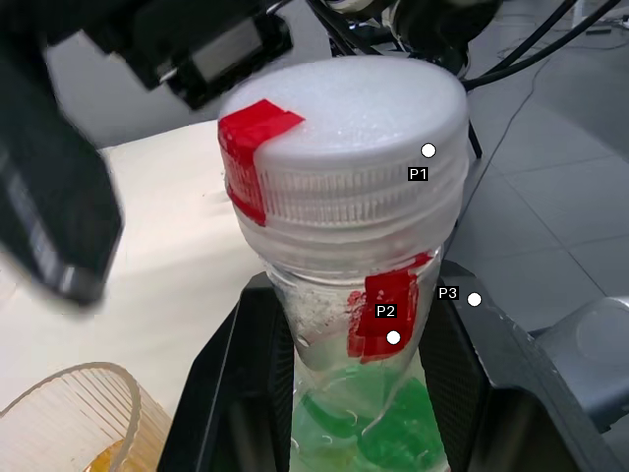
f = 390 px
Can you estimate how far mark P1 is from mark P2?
3.3 centimetres
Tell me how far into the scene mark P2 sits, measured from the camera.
6.7 centimetres
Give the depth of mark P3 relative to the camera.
6.5 centimetres
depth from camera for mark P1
5.2 centimetres
